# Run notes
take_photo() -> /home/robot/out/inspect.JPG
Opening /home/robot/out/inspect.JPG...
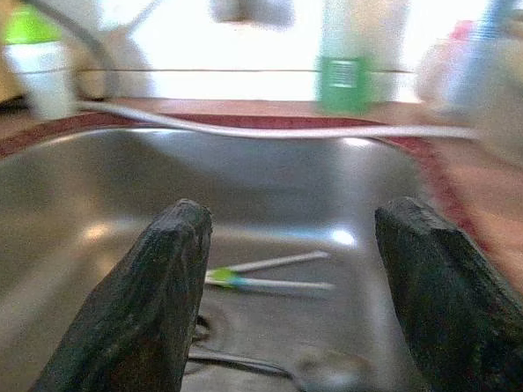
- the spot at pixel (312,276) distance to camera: 15 inches
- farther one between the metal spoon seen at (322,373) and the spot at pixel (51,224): The spot at pixel (51,224)
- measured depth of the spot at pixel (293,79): 17 inches
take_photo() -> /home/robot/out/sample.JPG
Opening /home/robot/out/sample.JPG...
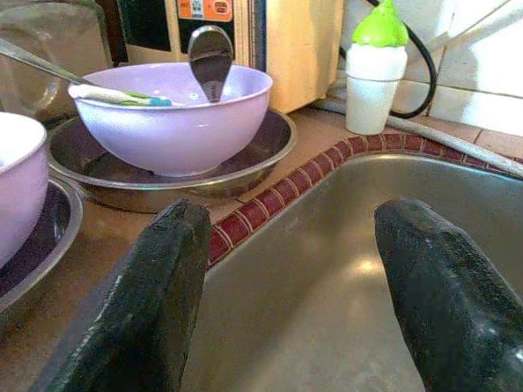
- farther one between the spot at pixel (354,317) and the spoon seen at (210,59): The spot at pixel (354,317)
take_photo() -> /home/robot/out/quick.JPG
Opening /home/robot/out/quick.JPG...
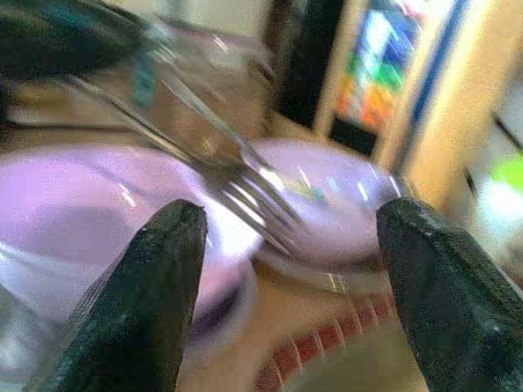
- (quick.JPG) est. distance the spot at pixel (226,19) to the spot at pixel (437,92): 8 inches
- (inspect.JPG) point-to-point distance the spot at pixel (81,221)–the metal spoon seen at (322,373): 13 inches
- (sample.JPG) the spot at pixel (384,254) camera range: 4 inches
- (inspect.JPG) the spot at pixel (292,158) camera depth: 15 inches
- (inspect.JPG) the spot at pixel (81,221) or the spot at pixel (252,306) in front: The spot at pixel (252,306)
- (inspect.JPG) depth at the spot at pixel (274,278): 15 inches
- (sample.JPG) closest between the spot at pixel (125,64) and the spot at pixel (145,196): The spot at pixel (145,196)
